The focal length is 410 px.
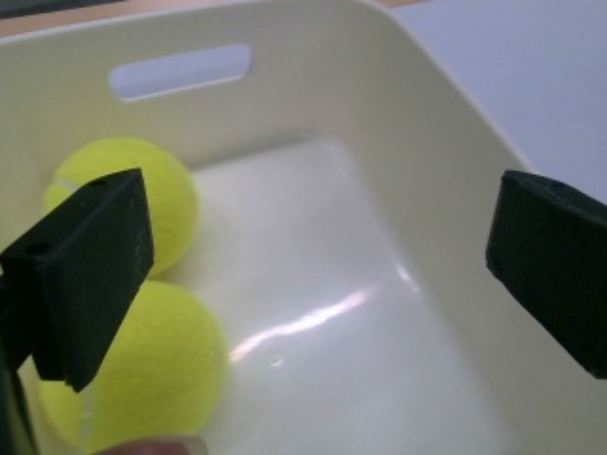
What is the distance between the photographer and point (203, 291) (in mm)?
212

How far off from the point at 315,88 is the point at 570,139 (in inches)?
7.68

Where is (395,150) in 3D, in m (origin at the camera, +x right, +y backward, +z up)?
(0.049, -0.221, 0.041)

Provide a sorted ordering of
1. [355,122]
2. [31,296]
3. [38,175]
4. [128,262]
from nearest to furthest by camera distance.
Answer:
[31,296] → [128,262] → [38,175] → [355,122]

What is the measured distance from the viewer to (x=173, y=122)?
22.0 centimetres

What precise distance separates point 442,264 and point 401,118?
7.7 cm

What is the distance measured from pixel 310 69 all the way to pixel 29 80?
13.5cm

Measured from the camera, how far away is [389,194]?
23.6 cm

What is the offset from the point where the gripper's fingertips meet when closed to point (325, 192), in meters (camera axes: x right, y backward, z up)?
(0.011, -0.142, 0.017)

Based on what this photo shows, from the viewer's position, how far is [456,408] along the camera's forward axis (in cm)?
19.7

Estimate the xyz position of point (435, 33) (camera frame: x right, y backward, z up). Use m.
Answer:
(0.110, -0.345, 0.163)

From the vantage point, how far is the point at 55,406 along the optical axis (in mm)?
142

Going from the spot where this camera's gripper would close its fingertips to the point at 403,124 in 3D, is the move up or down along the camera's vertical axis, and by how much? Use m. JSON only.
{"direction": "up", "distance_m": 0.048}

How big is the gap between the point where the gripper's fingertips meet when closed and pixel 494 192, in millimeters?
98

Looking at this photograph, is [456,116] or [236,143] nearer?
[456,116]

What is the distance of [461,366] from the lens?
0.206 metres

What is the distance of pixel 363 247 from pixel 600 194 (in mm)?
172

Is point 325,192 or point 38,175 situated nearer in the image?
point 38,175

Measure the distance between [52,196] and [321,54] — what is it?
5.86 inches

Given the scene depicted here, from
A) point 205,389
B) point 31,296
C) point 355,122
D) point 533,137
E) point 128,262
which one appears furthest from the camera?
point 533,137

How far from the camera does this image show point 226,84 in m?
0.217

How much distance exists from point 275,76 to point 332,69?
3.2cm

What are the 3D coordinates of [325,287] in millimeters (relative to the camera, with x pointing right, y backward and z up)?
(12, -220, -32)

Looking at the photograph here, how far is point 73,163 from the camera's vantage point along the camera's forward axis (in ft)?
0.562

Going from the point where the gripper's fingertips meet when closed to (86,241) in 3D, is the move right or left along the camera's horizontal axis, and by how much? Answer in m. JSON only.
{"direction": "left", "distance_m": 0.041}

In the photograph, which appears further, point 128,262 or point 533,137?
point 533,137

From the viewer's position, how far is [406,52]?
19.1 centimetres
